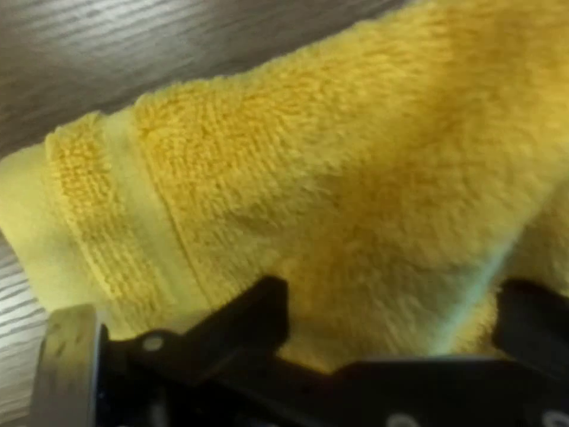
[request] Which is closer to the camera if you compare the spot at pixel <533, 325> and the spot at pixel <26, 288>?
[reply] spot at pixel <533, 325>
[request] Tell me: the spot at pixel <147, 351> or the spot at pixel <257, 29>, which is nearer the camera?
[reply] spot at pixel <147, 351>
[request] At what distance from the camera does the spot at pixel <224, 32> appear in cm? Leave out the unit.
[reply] 13.1
